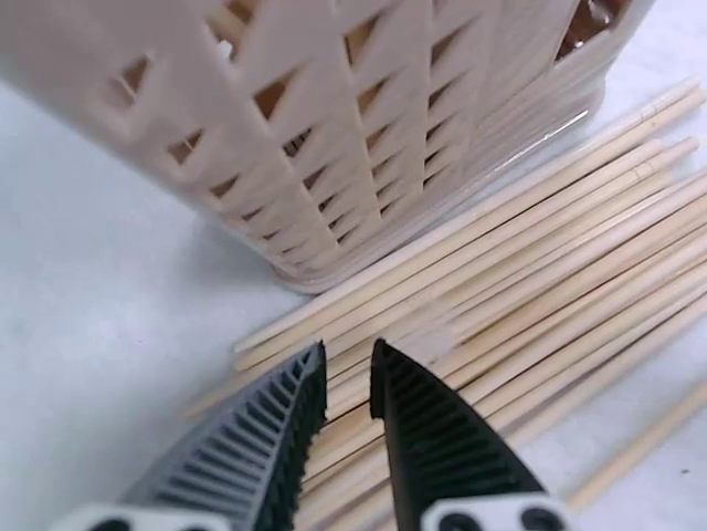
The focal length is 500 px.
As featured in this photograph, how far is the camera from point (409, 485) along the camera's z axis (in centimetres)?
8.5

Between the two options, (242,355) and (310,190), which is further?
(242,355)

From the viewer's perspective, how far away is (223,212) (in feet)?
0.341

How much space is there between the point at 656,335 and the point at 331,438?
0.117m

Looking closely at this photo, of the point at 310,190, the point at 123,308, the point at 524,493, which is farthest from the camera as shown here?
the point at 123,308

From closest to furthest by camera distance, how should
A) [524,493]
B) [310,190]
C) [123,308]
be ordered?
[524,493]
[310,190]
[123,308]

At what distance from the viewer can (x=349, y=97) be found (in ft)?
0.299

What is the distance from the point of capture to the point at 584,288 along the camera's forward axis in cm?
17.6

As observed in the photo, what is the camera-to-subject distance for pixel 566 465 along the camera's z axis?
166 millimetres

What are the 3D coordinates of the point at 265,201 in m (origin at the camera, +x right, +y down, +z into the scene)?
(-0.020, -0.014, 0.110)

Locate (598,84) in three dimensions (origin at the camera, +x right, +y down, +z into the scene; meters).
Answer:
(0.085, -0.063, 0.174)

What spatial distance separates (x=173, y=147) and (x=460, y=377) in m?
0.129

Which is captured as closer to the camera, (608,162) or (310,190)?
(310,190)

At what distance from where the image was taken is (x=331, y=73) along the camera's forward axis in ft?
0.268

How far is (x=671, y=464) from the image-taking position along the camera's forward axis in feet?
0.531

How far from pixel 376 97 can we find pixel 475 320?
105 millimetres

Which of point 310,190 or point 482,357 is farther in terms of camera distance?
point 482,357

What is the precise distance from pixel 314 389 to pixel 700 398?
13.3 centimetres

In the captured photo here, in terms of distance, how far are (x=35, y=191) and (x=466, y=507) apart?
228 mm

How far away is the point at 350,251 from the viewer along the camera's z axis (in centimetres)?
18.5

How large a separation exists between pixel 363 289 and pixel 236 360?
56 mm

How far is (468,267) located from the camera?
184 millimetres

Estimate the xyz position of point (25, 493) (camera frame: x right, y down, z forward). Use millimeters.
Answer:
(-125, 87, 190)
